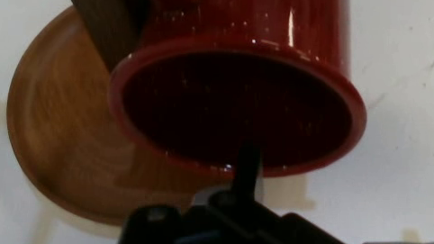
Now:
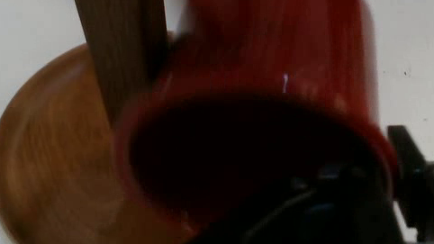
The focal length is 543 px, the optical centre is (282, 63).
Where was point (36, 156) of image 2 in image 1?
[49, 114]
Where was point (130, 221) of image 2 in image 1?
[146, 159]
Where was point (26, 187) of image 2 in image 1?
[45, 144]
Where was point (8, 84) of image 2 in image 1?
[10, 53]
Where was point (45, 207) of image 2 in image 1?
[66, 159]
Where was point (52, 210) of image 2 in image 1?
[73, 160]
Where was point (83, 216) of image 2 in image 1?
[102, 162]
